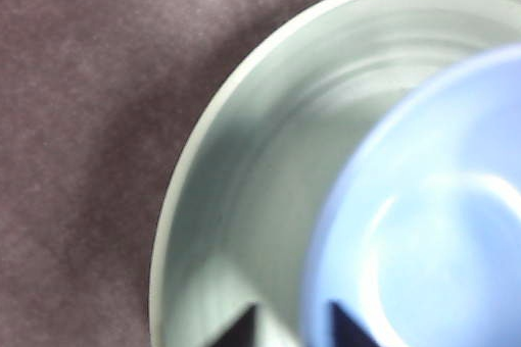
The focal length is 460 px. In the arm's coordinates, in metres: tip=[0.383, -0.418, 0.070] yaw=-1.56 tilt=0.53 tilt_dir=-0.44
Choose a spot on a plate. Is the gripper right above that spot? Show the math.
Plate: at (266, 151)
Where the gripper would land: (299, 315)
Gap right in the picture ~ -0.003 m
Gap up in the picture ~ 0.051 m
Picture right, in the arm's axes = (cos(yaw), sin(yaw)) = (cos(-1.56), sin(-1.56)) = (0.011, -1.000)
Picture up, in the arm's axes = (-sin(yaw), cos(yaw)) = (1.000, 0.011)
Move = gap right * picture right + gap up * picture up = -0.003 * (0.011, -1.000) + 0.051 * (1.000, 0.011) = (0.051, 0.004) m
Target = tip + move = (0.383, -0.418) + (0.051, 0.004) = (0.434, -0.414) m
Distance to move = sqrt(0.051**2 + 0.004**2) = 0.051 m
Lined up (within 0.02 m)? 0.051 >= 0.02, so no
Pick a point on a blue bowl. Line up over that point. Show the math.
Blue bowl: at (464, 243)
Where the gripper would land: (299, 315)
Gap right in the picture ~ 0.065 m
Gap up in the picture ~ 0.019 m
Picture right, in the arm's axes = (cos(yaw), sin(yaw)) = (cos(-1.56), sin(-1.56)) = (0.011, -1.000)
Picture up, in the arm's axes = (-sin(yaw), cos(yaw)) = (1.000, 0.011)
Move = gap right * picture right + gap up * picture up = 0.065 * (0.011, -1.000) + 0.019 * (1.000, 0.011) = (0.020, -0.065) m
Target = tip + move = (0.383, -0.418) + (0.020, -0.065) = (0.403, -0.483) m
Distance to move = sqrt(0.020**2 + (-0.065)**2) = 0.068 m
Lined up before the move (within 0.02 m)? 0.068 >= 0.02, so no
